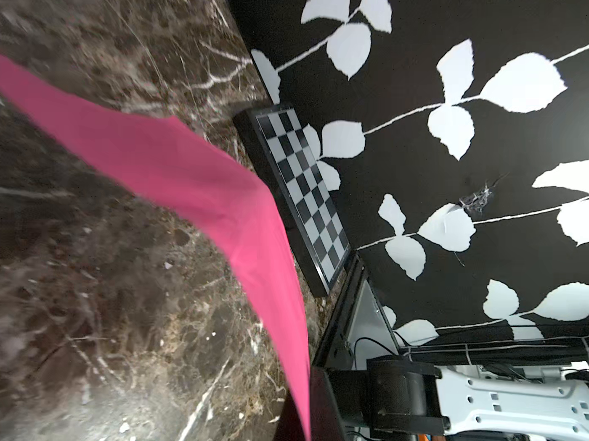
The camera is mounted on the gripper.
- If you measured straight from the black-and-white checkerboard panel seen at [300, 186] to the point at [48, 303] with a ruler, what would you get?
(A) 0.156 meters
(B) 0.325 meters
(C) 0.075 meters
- (B)
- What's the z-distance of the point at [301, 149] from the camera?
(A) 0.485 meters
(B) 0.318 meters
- (A)
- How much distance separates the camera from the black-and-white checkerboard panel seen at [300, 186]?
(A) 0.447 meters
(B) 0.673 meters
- (A)
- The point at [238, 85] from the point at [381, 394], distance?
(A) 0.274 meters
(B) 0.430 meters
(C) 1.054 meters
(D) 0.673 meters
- (B)
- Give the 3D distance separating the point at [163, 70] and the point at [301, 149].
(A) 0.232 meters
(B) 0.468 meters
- (A)
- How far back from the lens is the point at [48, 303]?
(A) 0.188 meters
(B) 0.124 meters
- (A)
